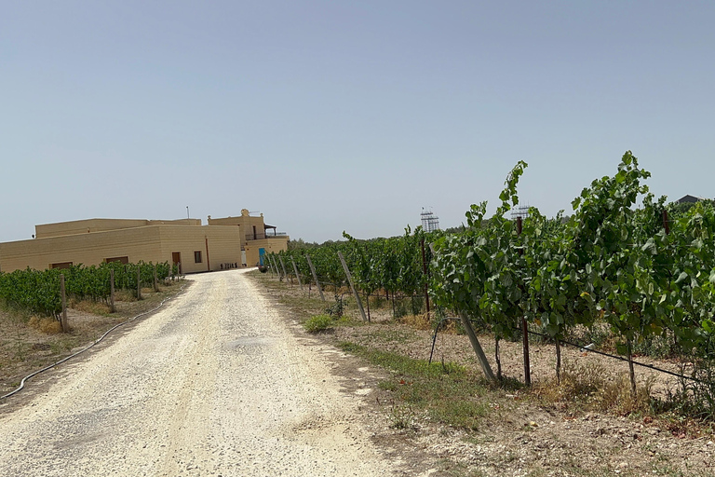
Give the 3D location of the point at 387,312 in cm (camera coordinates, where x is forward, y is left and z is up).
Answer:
(1538, -84, -206)

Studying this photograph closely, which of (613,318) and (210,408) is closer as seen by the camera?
(613,318)

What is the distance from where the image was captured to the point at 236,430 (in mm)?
5699

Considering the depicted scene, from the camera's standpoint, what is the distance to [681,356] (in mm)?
6238

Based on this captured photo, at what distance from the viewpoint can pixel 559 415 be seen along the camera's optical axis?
17.5 ft

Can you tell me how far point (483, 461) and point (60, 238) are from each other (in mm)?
55403

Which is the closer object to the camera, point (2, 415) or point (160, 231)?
point (2, 415)

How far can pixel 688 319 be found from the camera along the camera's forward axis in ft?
16.0

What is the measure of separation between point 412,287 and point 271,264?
27.4 metres

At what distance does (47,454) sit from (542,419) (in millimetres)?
4800

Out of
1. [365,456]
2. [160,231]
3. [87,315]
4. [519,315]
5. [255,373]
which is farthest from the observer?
[160,231]

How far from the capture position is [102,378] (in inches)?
348

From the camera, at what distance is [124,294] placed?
25.0m

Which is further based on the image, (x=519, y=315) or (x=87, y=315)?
(x=87, y=315)

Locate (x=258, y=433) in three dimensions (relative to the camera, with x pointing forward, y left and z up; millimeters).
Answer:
(5578, 1000, -1966)

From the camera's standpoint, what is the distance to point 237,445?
207 inches

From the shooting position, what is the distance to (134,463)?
4938 millimetres

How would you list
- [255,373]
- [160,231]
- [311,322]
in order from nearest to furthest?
[255,373] < [311,322] < [160,231]

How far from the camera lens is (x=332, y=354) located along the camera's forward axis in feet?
31.9

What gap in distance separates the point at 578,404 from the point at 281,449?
2955mm

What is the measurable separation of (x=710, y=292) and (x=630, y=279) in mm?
885

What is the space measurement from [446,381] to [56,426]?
462cm

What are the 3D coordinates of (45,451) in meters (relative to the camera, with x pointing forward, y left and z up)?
(5.48, 3.10, -2.11)
